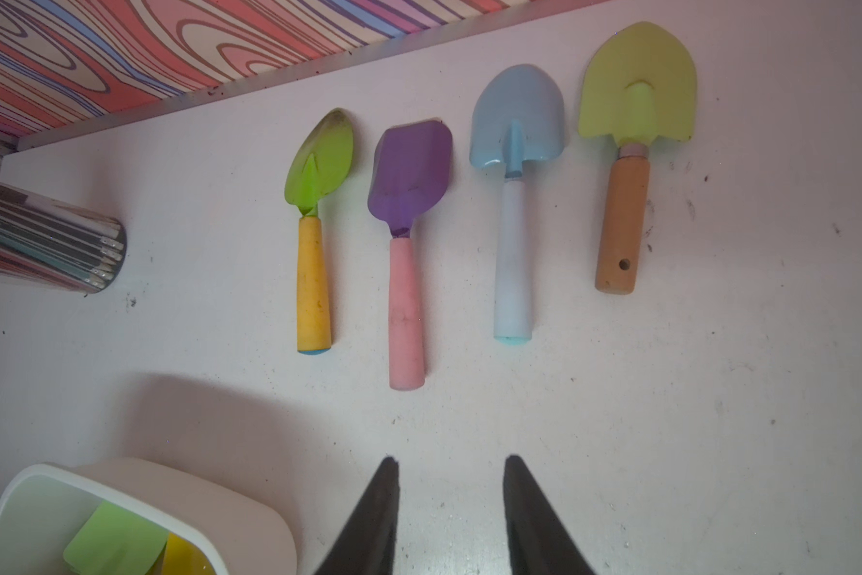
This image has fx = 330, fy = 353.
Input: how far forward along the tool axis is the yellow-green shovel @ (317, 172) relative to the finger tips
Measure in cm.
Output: 21.9 cm
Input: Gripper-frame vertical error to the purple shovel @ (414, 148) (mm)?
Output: Up by 66 mm
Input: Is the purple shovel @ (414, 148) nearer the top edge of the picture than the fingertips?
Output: Yes
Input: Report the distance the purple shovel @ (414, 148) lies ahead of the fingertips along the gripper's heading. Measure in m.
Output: 0.216 m
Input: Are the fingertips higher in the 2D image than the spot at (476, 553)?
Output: Yes
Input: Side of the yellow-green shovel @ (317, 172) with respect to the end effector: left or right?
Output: Left
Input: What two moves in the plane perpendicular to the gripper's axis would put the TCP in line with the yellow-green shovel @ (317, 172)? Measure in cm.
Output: Left by 11.1 cm, up by 4.9 cm
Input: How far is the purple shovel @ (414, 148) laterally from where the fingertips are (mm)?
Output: Left by 30 mm
